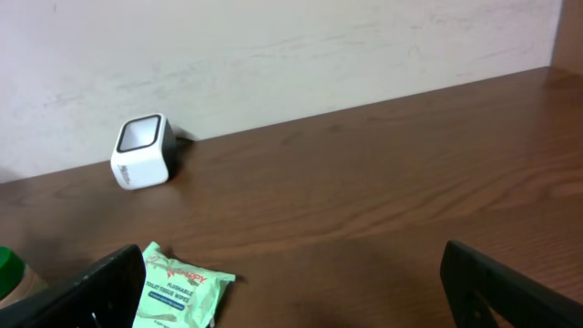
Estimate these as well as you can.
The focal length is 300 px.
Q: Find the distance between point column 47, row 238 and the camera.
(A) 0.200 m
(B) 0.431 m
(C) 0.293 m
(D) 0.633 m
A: (B)
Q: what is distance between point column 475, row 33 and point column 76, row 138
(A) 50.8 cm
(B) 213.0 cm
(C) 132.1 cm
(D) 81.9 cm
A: (D)
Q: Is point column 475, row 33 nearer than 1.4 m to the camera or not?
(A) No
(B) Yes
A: (B)
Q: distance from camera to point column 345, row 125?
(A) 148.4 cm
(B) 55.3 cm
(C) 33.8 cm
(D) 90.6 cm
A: (B)
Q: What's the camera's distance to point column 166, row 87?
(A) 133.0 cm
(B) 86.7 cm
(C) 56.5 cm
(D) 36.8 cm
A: (C)
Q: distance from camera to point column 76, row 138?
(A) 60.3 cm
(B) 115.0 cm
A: (A)
